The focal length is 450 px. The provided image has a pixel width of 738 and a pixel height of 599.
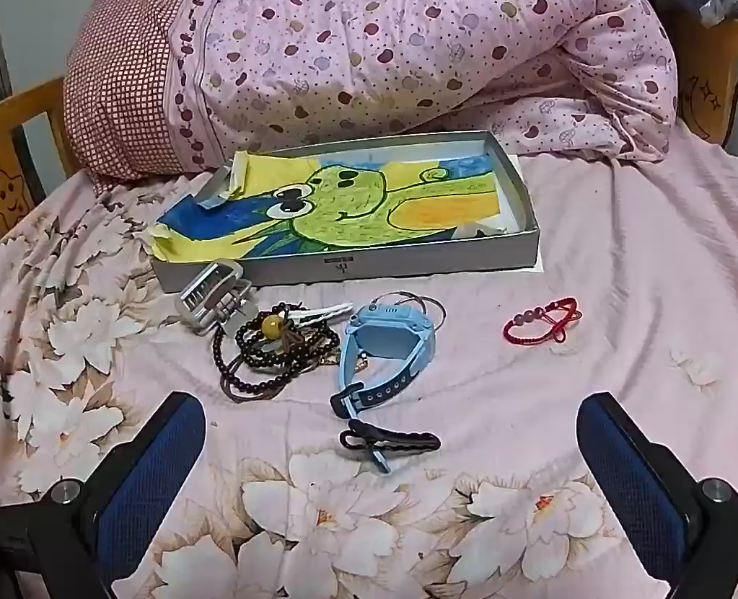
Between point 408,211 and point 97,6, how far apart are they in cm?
69.4

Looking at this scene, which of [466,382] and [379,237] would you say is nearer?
[466,382]

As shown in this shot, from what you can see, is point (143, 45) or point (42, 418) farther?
point (143, 45)

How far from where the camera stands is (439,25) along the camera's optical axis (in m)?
0.440

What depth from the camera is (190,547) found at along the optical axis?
19.5 centimetres

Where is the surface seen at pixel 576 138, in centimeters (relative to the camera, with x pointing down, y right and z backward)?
(-19.8, 25.8, -48.2)

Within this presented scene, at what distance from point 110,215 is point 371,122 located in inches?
15.58

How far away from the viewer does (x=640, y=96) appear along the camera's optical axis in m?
0.421

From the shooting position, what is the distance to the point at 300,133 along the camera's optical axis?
1.825ft

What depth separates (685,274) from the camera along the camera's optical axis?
28.9 centimetres

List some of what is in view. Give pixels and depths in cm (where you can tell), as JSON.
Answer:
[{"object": "dark bead strand", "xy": [270, 347]}, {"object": "bed", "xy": [723, 308], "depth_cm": 25.1}, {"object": "rolled quilt", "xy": [399, 49], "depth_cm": 46.1}, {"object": "grey tray", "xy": [369, 264], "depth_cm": 35.7}]

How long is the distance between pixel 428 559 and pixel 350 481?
6.0cm

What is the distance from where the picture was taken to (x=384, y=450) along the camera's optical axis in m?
0.233

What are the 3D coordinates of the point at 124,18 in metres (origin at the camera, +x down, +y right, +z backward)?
(-0.443, -0.405, -0.529)

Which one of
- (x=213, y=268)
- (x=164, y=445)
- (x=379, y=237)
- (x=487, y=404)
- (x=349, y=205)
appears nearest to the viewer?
(x=164, y=445)

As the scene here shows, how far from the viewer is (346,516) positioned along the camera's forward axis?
206 mm

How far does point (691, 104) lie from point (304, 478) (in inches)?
27.60

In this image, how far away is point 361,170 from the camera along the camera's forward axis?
1.771 feet
